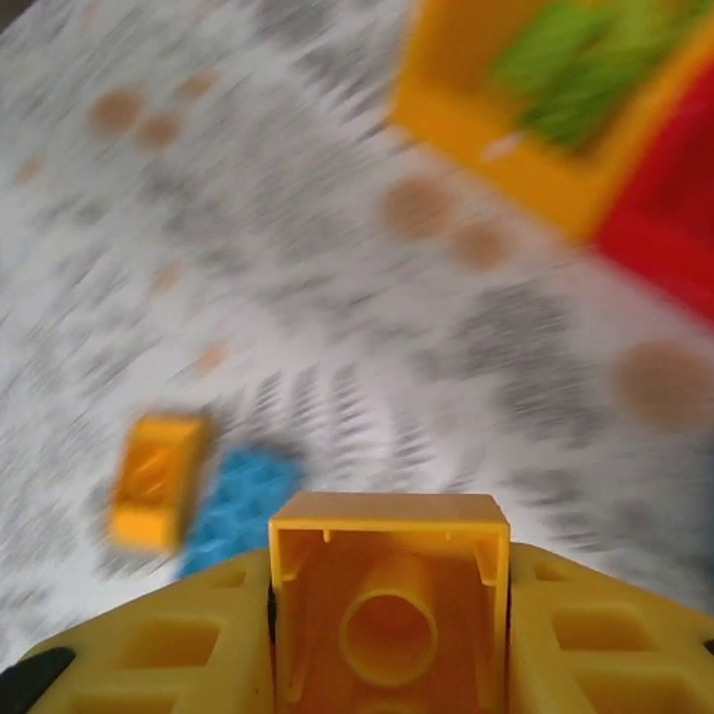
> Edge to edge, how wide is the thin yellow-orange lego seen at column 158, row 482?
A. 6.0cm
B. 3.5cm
B
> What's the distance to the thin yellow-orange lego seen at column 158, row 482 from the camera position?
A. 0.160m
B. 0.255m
B
